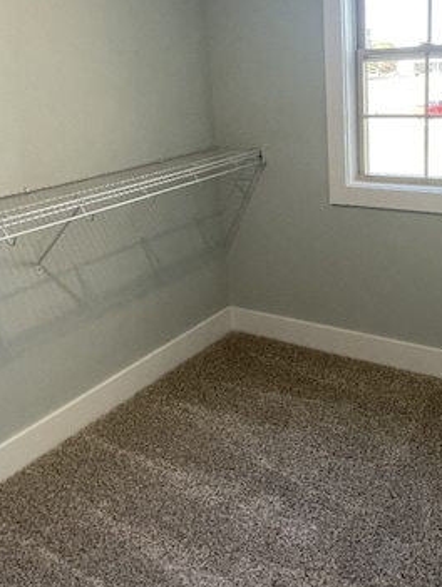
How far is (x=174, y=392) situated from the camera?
2.63m

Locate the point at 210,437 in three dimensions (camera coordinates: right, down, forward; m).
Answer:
(-0.02, 0.53, 2.30)

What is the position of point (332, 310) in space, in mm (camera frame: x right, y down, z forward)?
(563, 61, 2731)

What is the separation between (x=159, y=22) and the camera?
238 centimetres

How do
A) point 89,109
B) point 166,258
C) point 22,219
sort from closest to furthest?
1. point 22,219
2. point 89,109
3. point 166,258

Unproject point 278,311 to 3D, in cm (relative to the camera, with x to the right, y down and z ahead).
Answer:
(32, 7, 294)

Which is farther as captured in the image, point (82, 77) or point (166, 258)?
point (166, 258)

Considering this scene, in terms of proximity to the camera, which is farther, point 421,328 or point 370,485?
point 421,328

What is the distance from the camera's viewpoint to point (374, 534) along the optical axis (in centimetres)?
178

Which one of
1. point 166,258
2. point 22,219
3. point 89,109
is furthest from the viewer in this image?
point 166,258

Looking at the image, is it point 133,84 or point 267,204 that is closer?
point 133,84

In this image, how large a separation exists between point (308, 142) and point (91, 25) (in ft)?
3.41

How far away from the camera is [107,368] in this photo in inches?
99.7

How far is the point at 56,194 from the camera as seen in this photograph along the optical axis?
207 cm

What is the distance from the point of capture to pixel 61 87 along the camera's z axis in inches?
82.2

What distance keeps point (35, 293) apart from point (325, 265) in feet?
4.21

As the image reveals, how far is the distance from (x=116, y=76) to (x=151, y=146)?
0.34 meters

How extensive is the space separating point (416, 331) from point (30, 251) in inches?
64.8

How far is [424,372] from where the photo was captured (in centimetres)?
252

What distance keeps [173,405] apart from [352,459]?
0.82 m

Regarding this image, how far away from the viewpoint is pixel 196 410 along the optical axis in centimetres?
248

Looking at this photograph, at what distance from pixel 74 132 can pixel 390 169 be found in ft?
4.43

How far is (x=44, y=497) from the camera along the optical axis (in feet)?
6.92
